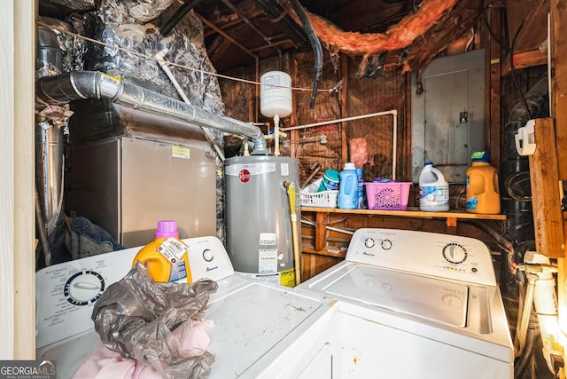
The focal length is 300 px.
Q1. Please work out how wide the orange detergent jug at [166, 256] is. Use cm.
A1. 19.4

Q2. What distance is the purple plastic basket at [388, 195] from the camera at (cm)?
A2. 170.3

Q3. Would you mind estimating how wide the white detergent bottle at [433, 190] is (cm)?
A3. 15.9

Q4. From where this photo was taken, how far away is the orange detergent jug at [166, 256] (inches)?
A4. 39.9

